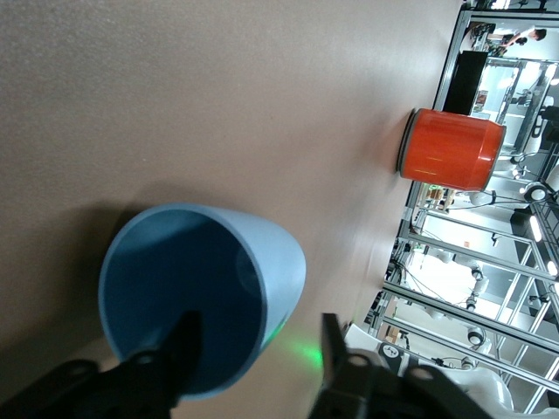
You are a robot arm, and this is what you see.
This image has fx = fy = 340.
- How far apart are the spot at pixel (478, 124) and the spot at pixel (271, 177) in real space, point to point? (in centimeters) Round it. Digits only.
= 70
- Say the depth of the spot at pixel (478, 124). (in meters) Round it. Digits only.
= 0.77
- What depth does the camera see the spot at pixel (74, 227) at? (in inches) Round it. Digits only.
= 5
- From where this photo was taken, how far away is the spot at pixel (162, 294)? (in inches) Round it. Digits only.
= 7
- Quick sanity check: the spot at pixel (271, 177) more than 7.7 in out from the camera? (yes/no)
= Yes.
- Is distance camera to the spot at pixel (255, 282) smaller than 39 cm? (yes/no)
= Yes.
